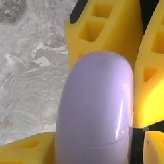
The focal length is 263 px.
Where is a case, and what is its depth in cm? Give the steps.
Location: (95, 120)
Edge pixels: (55, 127), (132, 131)
Apparent size = sqrt((132 - 55)^2 + (131 - 127)^2) = 77 px
Physical size: about 2.2 cm
Depth = focal length * physical size / apparent size = 263 * 2.2 / 77 = 7.5 cm
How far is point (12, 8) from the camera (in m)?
0.47
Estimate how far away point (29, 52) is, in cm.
44.9
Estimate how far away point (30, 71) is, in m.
0.43
